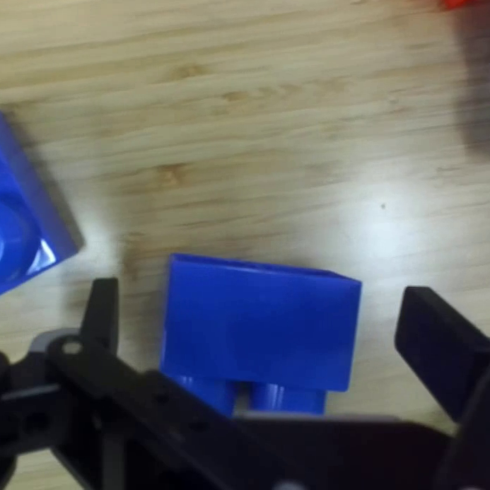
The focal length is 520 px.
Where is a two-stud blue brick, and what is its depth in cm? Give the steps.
Pixel: (261, 327)
Opposite edges: (163, 329), (354, 351)
Span in the image = √((354 - 163)² + (351 - 329)²) = 192 px
True span ≈ 6.2 cm
Depth = focal length × true span / span in the image = 520 × 6.2 / 192 = 16.8 cm
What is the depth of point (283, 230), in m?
0.199
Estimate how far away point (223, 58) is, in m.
0.196
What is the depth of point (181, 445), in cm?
8.1
